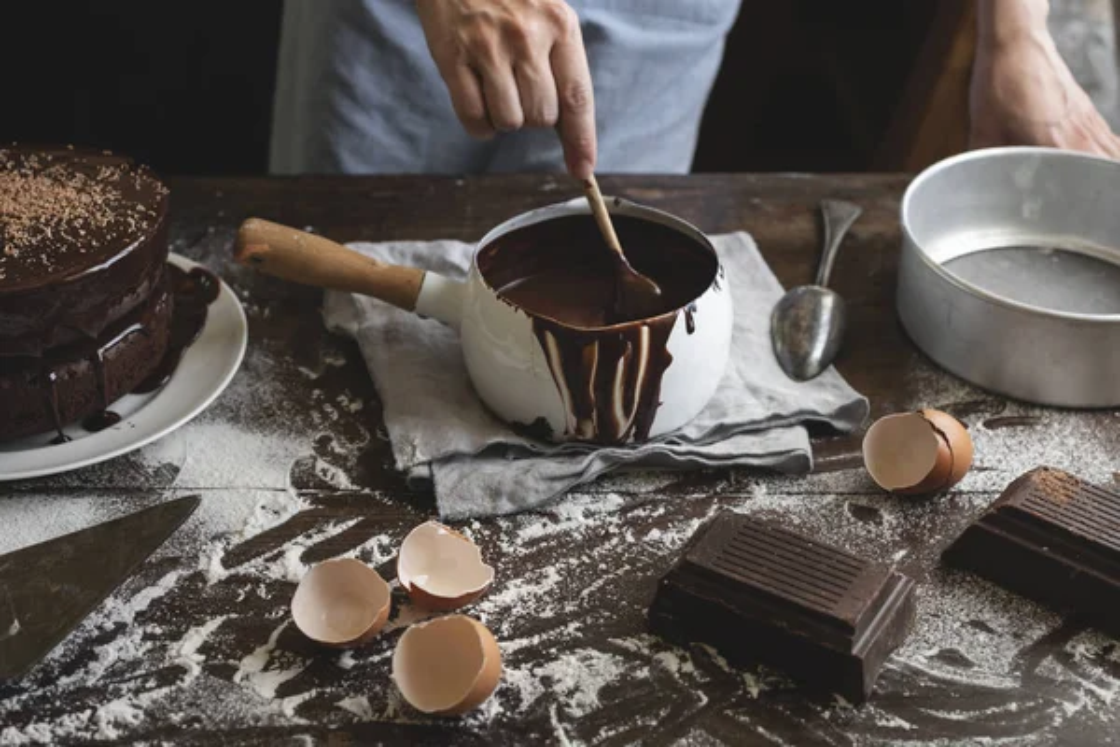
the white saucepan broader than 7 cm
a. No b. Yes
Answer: b.
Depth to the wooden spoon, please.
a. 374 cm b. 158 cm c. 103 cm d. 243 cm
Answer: c.
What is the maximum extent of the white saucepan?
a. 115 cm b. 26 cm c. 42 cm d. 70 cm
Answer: b.
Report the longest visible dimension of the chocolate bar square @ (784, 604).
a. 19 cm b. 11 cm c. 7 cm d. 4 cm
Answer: b.
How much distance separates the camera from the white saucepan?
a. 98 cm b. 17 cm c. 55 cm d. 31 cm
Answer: a.
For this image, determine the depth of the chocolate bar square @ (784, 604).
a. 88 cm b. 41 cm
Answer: a.
